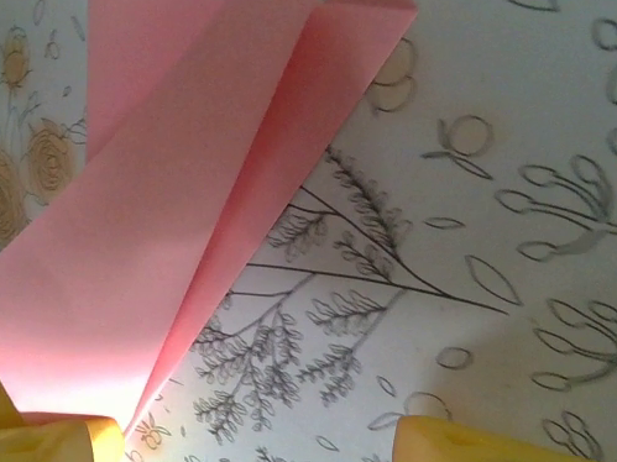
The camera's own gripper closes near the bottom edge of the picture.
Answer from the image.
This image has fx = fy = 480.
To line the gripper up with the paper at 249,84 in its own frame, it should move 0.1 in right and 2.5 in up.
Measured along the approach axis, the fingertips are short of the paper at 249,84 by 1.2 in.
